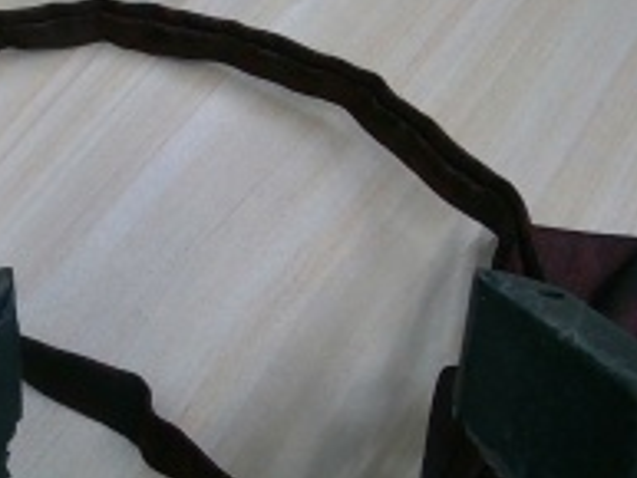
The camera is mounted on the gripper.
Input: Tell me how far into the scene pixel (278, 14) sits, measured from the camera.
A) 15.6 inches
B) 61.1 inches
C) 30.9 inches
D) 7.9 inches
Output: D) 7.9 inches
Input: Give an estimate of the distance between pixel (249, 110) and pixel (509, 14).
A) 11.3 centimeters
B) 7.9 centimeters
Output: B) 7.9 centimeters
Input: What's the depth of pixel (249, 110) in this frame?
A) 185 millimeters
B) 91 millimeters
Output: A) 185 millimeters
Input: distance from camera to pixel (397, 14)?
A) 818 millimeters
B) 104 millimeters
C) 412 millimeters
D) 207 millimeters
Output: D) 207 millimeters
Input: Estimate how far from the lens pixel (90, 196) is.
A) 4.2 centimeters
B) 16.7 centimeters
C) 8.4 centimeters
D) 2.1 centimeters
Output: B) 16.7 centimeters
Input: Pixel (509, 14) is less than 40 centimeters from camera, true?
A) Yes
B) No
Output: A) Yes
